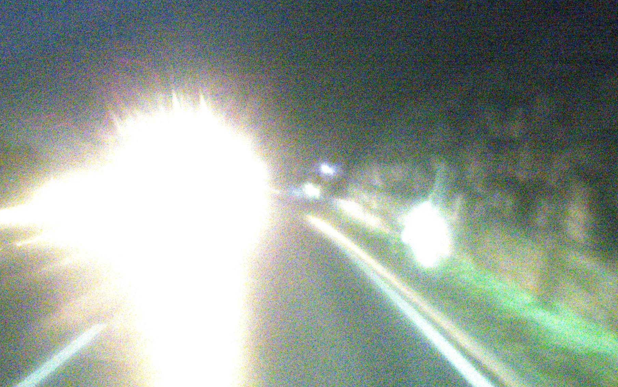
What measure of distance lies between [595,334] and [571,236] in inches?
80.4

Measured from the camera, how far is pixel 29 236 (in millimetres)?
28568

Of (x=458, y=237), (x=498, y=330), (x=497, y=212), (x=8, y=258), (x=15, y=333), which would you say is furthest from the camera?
(x=8, y=258)

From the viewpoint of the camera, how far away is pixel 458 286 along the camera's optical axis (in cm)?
1493

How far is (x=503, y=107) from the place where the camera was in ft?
54.2

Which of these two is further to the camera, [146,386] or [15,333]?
[15,333]

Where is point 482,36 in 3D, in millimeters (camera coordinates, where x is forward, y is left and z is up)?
(36713, -5476, 4902)

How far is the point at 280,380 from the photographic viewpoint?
8.85 metres

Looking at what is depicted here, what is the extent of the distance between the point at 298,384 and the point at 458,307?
182 inches

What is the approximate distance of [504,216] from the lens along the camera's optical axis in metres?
15.0

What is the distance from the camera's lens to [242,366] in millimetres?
9606

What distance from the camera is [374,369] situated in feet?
31.0

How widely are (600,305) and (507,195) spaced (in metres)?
5.54

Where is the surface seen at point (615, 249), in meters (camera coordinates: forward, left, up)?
(9.73, -2.55, -0.47)

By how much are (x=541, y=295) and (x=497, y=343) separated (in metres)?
2.46

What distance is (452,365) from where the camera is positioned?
986 centimetres

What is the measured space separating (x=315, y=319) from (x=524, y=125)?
13.9ft

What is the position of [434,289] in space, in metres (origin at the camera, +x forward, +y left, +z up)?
(15.06, -1.62, -1.23)

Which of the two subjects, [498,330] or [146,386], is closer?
[146,386]

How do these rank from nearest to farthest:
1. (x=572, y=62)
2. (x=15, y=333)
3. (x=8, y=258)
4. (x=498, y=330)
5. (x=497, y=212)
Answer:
(x=498, y=330), (x=15, y=333), (x=572, y=62), (x=497, y=212), (x=8, y=258)

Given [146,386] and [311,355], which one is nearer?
[146,386]

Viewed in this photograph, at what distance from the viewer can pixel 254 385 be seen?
8.74 meters

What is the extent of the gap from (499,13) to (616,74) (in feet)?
84.8
